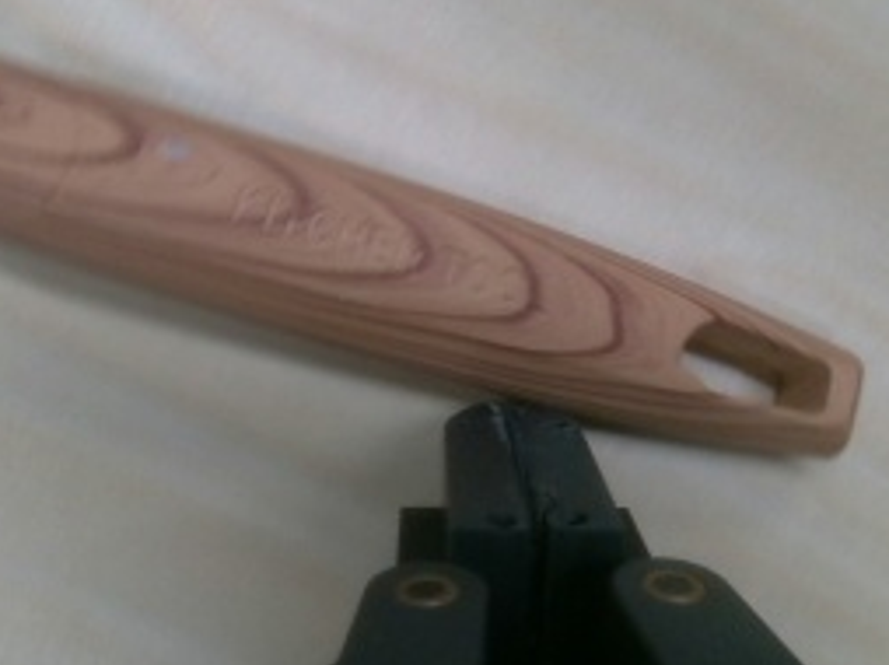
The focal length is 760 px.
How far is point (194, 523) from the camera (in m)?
0.120
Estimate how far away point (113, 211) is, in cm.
10.8
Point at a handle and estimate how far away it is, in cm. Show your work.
Position in the image: (264, 229)
Opposite edges: (359, 347), (408, 186)
Apparent size = sqrt((408 - 359)^2 + (347 - 186)^2) = 168 px
Physical size: about 2.5 cm
Distance from the camera = focal length * physical size / apparent size = 760 * 2.5 / 168 = 11.3 cm
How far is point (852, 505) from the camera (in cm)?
13.3
